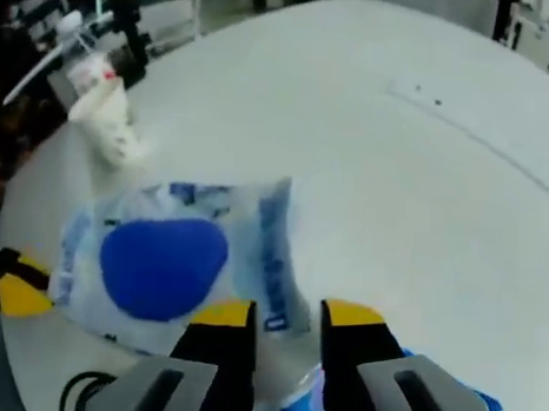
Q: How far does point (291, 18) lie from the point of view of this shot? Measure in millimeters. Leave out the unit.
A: 471
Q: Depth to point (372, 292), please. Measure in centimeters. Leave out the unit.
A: 13.5
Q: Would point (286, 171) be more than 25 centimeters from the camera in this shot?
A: no
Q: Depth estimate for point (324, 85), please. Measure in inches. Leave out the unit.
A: 10.5
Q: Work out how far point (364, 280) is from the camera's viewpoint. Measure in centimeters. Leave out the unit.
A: 14.0
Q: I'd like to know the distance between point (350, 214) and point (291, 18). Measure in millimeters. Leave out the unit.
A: 542
